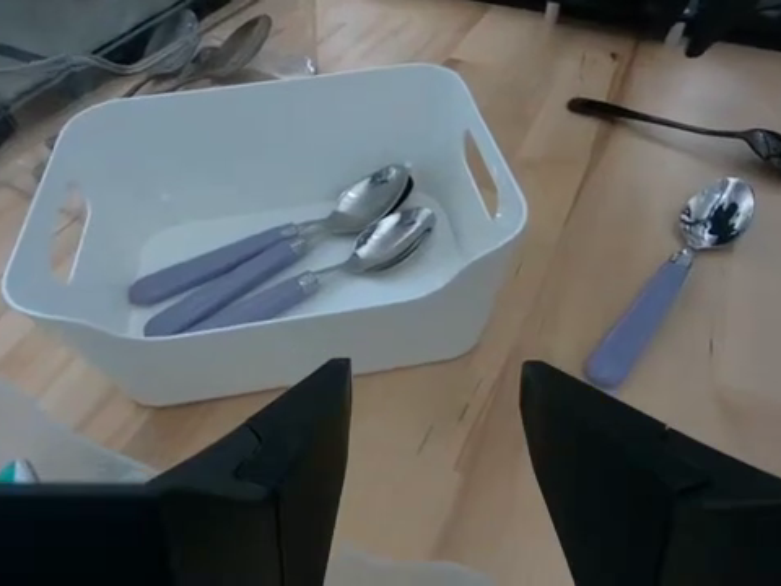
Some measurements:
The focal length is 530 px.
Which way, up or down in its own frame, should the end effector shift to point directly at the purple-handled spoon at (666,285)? Down
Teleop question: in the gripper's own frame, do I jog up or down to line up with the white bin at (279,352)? Down
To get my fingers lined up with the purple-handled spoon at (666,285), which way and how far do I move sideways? Right: 13.1 cm
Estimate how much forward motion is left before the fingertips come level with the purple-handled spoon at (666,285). About 16.4 cm
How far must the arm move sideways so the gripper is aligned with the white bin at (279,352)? Left: 5.8 cm
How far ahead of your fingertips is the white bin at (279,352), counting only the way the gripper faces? About 10.0 cm
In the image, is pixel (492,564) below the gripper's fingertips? Yes
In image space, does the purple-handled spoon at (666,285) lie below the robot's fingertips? No
